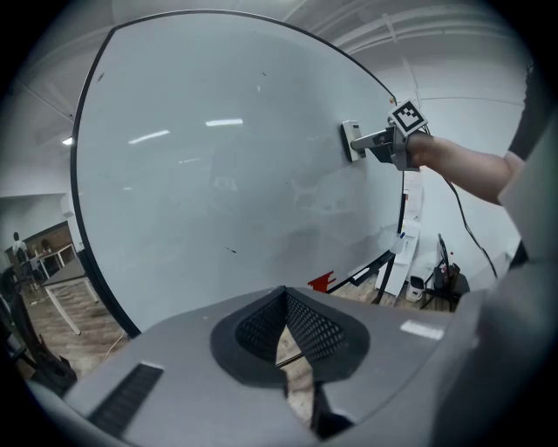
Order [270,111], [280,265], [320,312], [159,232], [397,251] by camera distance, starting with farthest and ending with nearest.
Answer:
1. [397,251]
2. [280,265]
3. [270,111]
4. [159,232]
5. [320,312]

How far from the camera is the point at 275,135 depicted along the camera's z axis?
0.24 metres

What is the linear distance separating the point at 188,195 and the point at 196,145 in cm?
8.8

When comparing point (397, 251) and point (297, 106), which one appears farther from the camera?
point (397, 251)

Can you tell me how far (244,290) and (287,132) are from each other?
1.199 ft

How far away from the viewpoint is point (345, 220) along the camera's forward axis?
0.39m

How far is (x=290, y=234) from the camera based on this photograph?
30.6 centimetres

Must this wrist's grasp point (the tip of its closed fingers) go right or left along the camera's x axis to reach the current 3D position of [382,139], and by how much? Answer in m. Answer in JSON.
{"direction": "right", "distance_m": 0.230}

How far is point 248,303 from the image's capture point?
8.0 centimetres

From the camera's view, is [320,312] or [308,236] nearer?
[320,312]

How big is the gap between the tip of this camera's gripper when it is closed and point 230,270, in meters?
0.19

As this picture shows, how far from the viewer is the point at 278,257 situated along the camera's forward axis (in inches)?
12.01

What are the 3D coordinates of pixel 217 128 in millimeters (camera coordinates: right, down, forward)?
(-112, -165, 192)

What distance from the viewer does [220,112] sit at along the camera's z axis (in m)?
0.18

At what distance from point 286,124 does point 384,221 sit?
1.921 feet

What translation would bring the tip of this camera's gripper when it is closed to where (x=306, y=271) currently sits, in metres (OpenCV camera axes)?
(0.065, 0.088, 0.246)

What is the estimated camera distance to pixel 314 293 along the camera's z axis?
0.09 metres

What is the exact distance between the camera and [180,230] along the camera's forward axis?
20.2 cm

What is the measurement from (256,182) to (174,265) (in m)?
0.23

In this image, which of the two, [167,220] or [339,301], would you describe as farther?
[167,220]

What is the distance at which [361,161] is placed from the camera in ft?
1.21

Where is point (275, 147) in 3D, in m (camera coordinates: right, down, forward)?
(-0.010, -0.150, 0.246)

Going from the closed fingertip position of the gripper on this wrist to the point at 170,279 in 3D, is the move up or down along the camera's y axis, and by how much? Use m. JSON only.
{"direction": "down", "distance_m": 0.062}

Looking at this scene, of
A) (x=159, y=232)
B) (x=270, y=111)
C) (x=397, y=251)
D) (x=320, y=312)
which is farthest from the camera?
(x=397, y=251)

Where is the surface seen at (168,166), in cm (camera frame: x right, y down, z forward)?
(-18.7, -9.3, 17.2)

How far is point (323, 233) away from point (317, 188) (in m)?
0.13

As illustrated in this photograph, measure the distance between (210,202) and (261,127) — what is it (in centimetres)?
17.4
